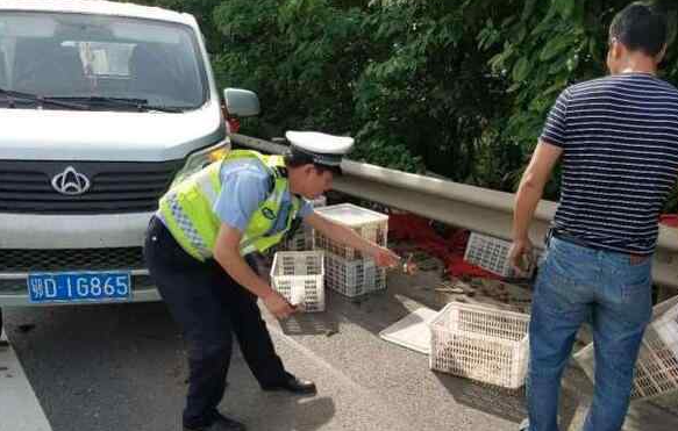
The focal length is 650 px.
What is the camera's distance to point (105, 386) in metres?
3.44

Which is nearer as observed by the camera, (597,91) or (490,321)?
(597,91)

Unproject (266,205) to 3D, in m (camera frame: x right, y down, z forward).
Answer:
(-0.30, -0.04, 2.66)

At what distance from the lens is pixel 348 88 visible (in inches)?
304

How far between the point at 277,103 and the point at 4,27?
4477 mm

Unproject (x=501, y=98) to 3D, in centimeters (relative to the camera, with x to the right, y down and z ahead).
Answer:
(154, -111, 619)

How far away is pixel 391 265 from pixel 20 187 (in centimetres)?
195

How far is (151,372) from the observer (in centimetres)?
360

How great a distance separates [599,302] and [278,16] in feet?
19.5

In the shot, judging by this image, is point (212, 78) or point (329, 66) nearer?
point (212, 78)

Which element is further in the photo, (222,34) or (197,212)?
(222,34)

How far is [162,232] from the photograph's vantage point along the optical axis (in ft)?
9.45

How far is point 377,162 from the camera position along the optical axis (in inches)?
251

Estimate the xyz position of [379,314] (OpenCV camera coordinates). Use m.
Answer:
(0.28, 0.68, 4.46)

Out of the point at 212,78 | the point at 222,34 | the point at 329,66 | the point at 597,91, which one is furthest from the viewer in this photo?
the point at 222,34

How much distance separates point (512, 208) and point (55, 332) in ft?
9.99

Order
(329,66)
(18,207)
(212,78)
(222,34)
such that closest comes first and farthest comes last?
(18,207) → (212,78) → (329,66) → (222,34)

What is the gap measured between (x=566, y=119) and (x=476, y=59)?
3.92 m

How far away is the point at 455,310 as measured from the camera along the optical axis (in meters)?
3.93

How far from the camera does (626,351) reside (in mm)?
2597

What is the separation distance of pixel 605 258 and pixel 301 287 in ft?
7.70

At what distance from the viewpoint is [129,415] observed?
3.18 m

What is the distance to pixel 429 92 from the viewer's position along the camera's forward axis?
21.4 ft
